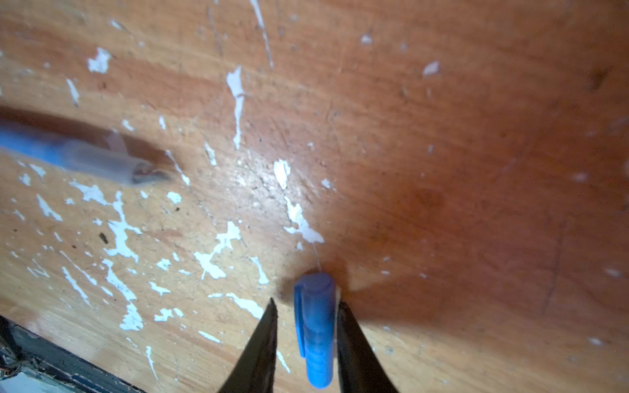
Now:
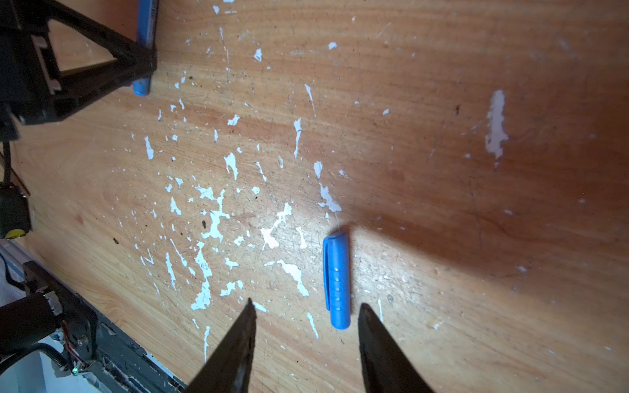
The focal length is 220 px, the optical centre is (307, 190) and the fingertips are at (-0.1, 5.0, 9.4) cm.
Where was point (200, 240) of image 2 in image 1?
[106, 257]
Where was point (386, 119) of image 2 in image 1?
[429, 86]
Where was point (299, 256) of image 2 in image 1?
[258, 291]
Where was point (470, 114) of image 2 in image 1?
[624, 91]
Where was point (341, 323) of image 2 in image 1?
[320, 383]
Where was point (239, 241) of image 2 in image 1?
[165, 265]
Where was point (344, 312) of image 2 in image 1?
[325, 372]
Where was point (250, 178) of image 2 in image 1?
[160, 177]
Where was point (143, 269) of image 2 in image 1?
[38, 282]
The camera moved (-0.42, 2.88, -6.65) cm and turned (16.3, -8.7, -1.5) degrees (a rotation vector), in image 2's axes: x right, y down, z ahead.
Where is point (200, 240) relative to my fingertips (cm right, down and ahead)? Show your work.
Same point in image 1: (106, 257)
Lens distortion: small
With the camera's turn undone = (106, 257) rotated by (-16.3, 8.7, 1.5) degrees = (138, 315)
Disparity in y = 315 - 240 = 75 px
Pixels from centre = 315 - 190 = 125 px
Depth = (focal length * move down - pixels from centre * move ahead) / disparity = (220 * 2.88 - 125 * (-6.65)) / 75 = (633.6 - (-831.25)) / 75 = 1464.85 / 75 = 19.5 cm
Right of the camera ~ -9.4 cm
Down from the camera ~ 4.2 cm
Offset = (right, down, depth) - fingertips = (-9.4, 4.2, 19.5) - (-0.1, 5.0, 9.4) = (-9.3, -0.8, 10.1) cm
Between the fingers? no
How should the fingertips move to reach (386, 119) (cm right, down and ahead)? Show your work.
Same point in image 1: (429, 86)
Lens distortion: small
With the camera's turn undone = (429, 86) rotated by (-16.3, 8.7, 1.5) degrees = (465, 152)
Disparity in x = 465 - 386 = 79 px
Pixels from centre = 465 - 307 = 158 px
Depth = (focal length * move right - pixels from centre * move ahead) / disparity = (220 * (-0.42) - 158 * (-6.65)) / 79 = (-92.4 - (-1050.7)) / 79 = 958.3 / 79 = 12.1 cm
Right of the camera ~ 4.4 cm
Down from the camera ~ -3.7 cm
Offset = (right, down, depth) - fingertips = (4.4, -3.7, 12.1) - (-0.1, 5.0, 9.4) = (4.5, -8.7, 2.7) cm
Between the fingers? no
